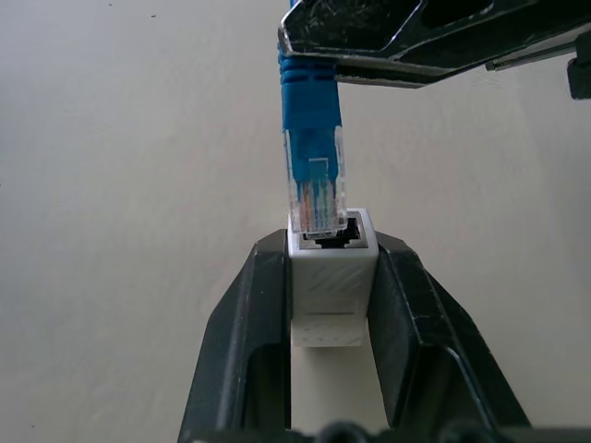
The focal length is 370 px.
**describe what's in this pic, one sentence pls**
Black gripper fingers hold a small white socket block while another black gripper holds a blue network cable with its clear plug right at the socket opening, against a plain light surface.

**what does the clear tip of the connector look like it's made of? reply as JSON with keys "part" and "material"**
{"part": "clear connector tip", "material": "plastic"}

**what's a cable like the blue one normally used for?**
It's normally used to connect devices to a wired network.

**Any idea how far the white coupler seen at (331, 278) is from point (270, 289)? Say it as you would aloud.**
two centimetres

